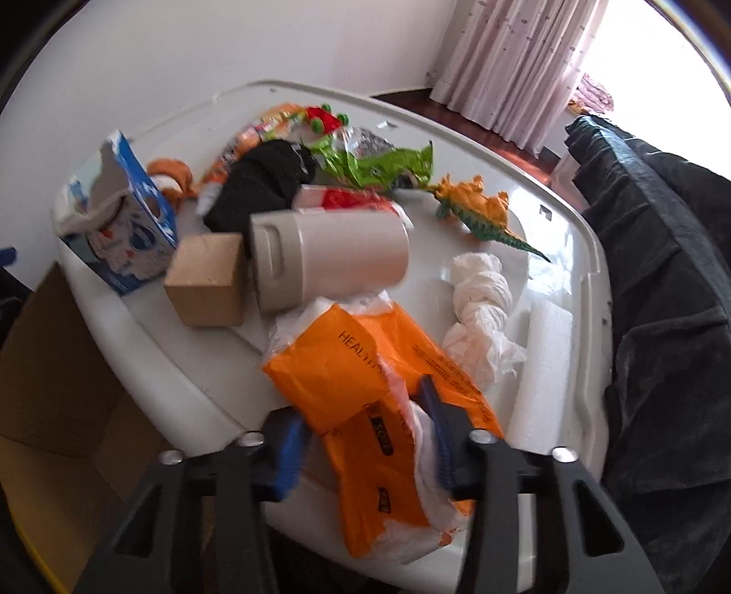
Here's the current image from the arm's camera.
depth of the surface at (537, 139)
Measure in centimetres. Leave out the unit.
130.9
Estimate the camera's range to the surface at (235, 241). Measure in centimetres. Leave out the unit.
12.3
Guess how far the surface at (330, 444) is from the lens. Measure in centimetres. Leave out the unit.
9.9
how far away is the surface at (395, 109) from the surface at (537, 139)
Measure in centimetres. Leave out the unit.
166.8
